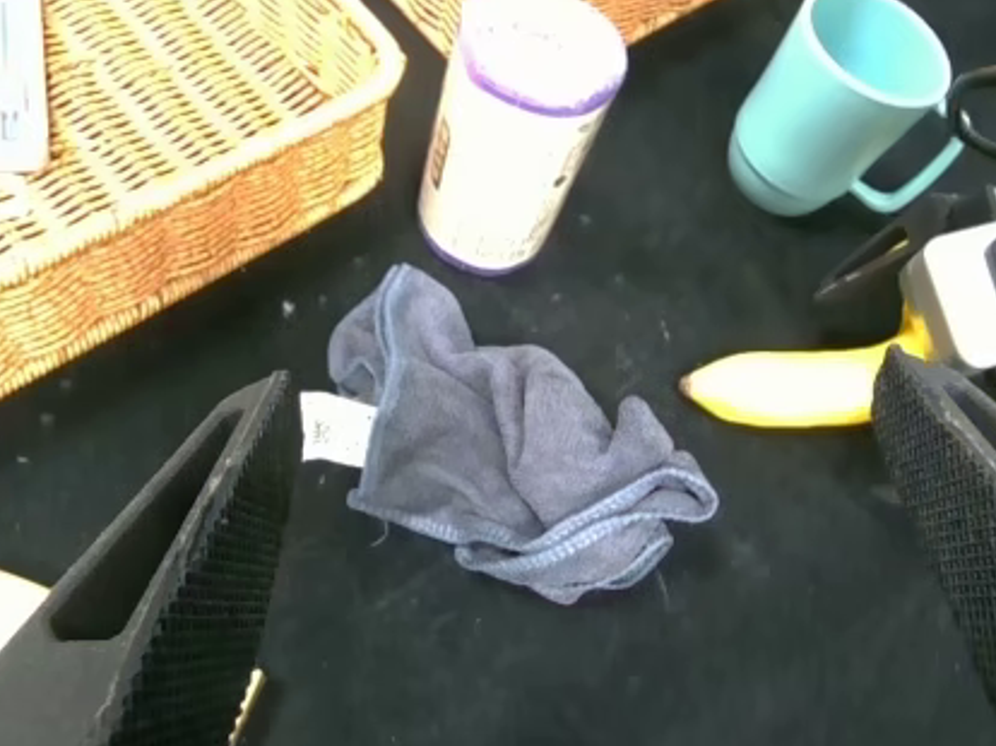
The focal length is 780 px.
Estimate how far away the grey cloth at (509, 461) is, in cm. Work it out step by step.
Physical size ≈ 15.4 cm
Opposite edges: (330, 356), (664, 552)
Size in the image = √((664 - 330)² + (552 - 356)²) = 387 px
Distance from the camera = focal length · physical size / size in the image = 780 · 15.4 / 387 = 31.0 cm
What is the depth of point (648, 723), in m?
0.298
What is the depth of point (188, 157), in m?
0.348
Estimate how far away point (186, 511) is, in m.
0.094
